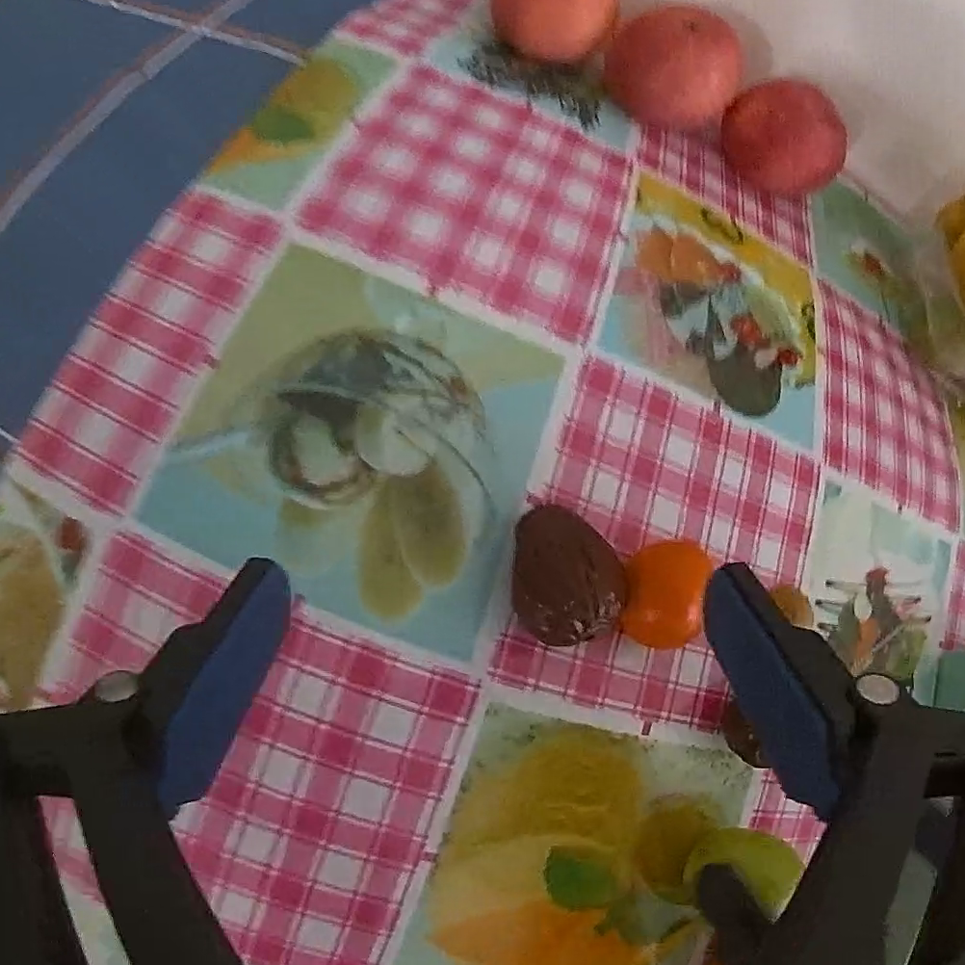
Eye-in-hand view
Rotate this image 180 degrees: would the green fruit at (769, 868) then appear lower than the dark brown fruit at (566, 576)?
no
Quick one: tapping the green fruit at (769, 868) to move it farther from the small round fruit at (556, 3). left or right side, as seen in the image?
left
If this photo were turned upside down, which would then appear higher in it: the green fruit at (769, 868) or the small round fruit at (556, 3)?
the green fruit
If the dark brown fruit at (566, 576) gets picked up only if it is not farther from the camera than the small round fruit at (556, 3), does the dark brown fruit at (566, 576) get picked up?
yes
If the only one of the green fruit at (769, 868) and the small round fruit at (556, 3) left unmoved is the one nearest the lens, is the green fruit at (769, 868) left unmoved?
yes
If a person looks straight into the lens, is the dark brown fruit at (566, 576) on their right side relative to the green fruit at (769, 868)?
yes
